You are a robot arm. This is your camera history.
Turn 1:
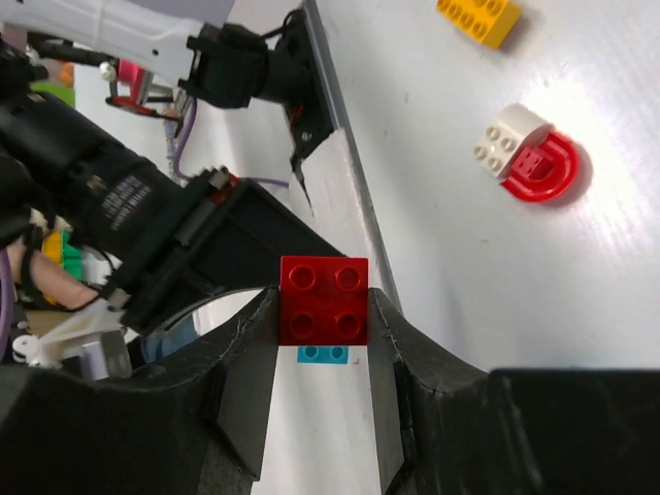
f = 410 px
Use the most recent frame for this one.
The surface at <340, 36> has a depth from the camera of 18.8 inches.
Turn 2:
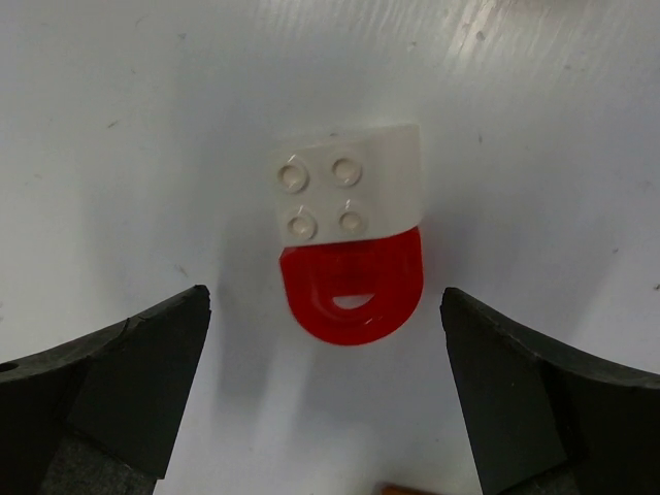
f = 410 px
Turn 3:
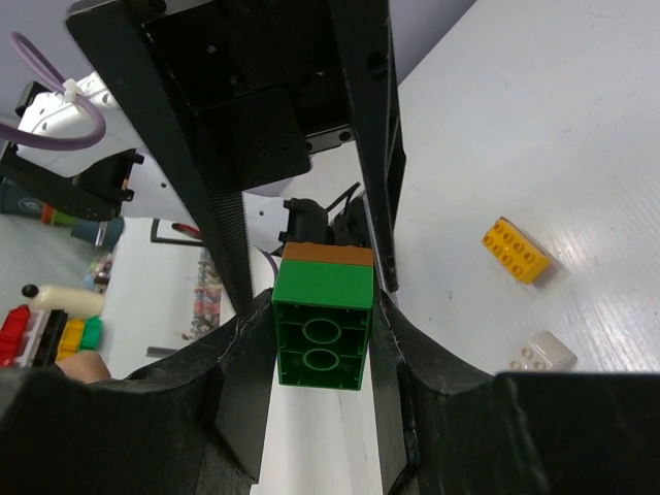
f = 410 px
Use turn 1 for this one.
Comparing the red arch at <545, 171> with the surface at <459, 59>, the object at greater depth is the surface at <459, 59>.
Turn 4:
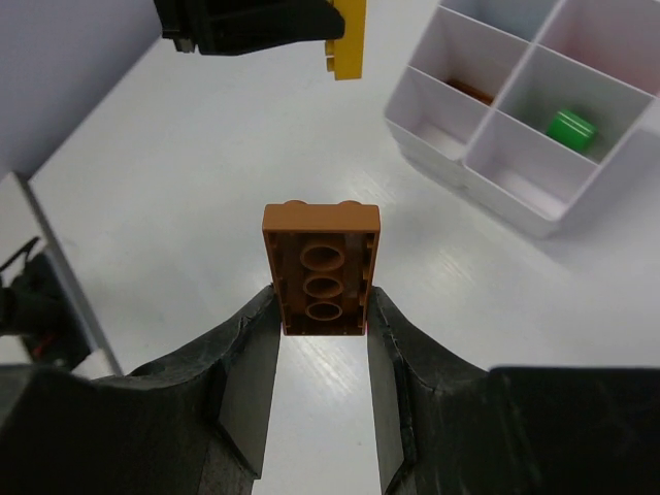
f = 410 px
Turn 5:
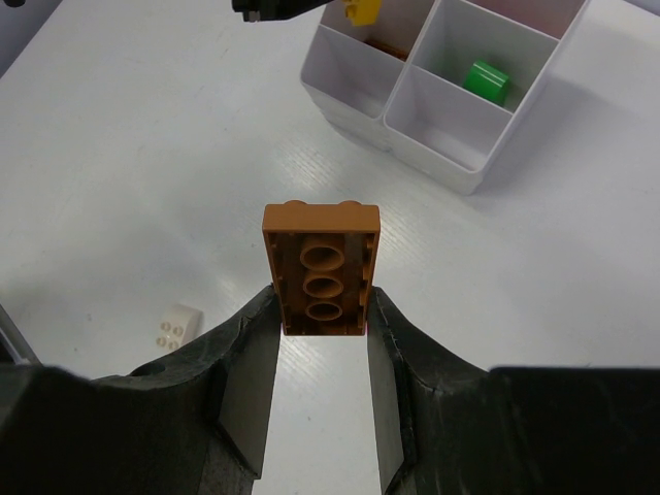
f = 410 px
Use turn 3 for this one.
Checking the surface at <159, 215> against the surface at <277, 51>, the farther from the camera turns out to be the surface at <159, 215>.
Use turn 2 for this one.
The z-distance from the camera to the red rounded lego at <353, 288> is 5.5 inches.
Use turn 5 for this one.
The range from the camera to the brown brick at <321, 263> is 4.9 inches.
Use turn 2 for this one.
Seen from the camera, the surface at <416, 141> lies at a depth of 5.2 inches.
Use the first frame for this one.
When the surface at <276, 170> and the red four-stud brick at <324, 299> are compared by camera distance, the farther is the surface at <276, 170>.
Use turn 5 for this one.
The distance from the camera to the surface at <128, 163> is 19.8 inches.
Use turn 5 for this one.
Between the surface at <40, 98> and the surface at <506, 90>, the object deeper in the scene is the surface at <40, 98>.
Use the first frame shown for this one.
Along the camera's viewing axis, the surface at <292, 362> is 22.8 inches out.
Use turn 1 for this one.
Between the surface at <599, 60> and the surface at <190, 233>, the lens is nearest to the surface at <190, 233>.
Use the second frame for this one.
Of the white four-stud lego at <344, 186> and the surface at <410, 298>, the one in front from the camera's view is the white four-stud lego at <344, 186>.
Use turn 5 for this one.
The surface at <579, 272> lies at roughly 13.8 inches from the camera.
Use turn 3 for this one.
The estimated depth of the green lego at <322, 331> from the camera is 5.6 inches.
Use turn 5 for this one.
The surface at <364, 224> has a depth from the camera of 4.3 inches.
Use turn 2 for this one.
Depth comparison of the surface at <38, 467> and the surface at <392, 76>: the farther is the surface at <392, 76>.
